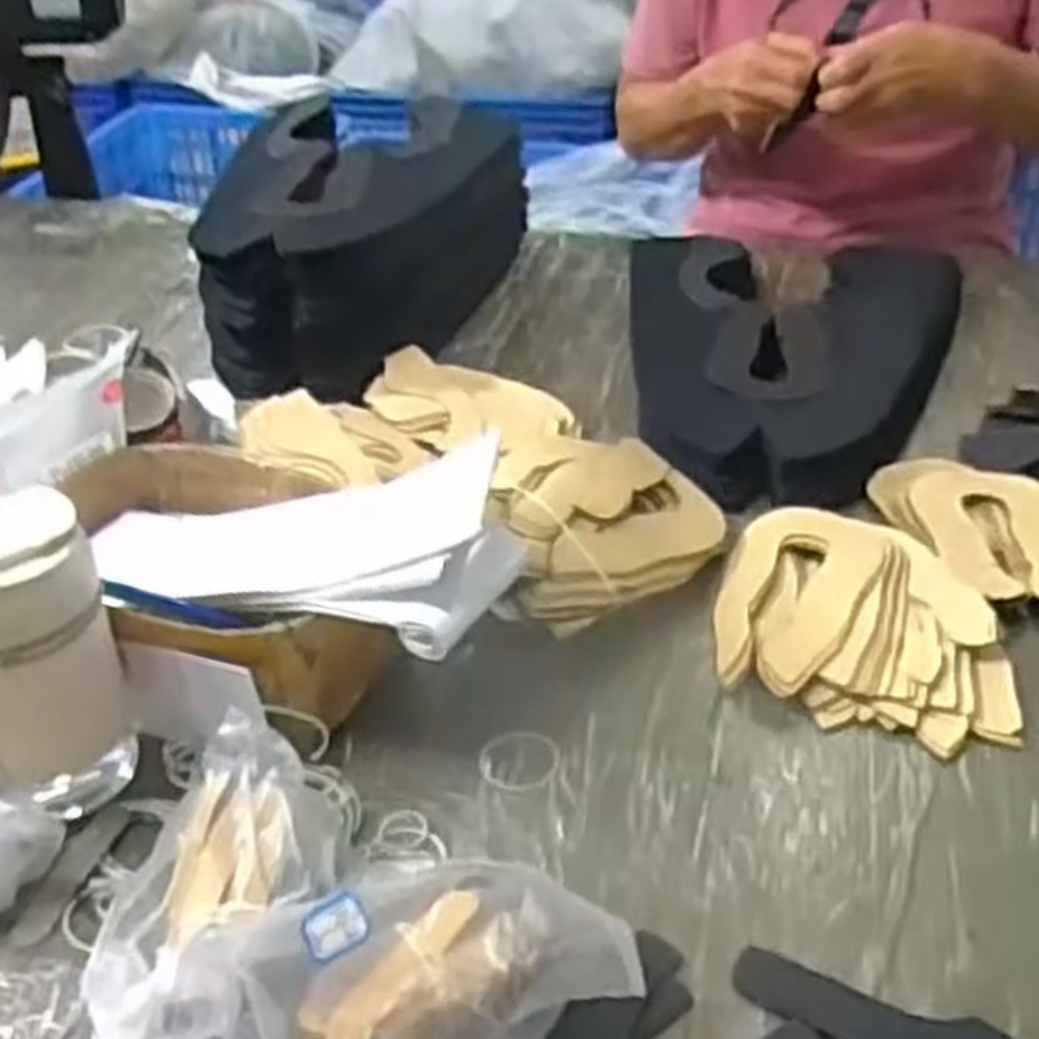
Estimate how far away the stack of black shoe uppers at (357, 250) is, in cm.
99.3
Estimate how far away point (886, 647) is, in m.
0.673
